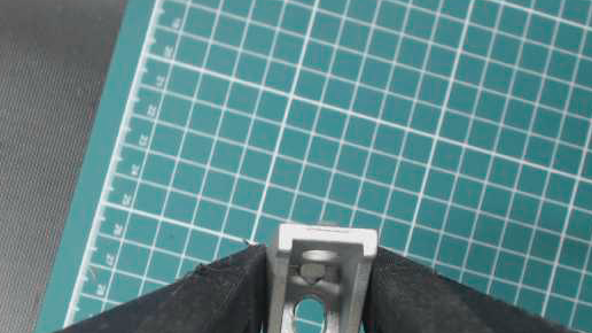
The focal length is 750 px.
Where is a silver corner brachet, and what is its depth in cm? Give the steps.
Pixel: (301, 265)
Opposite edges: (270, 299), (362, 306)
Size in the image = √((362 − 270)² + (306 − 299)²) = 92 px
True size ≈ 1.8 cm
Depth = focal length × true size / size in the image = 750 × 1.8 / 92 = 14.7 cm
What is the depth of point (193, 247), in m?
0.233
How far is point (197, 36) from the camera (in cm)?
23.4
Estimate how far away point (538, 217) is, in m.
0.240
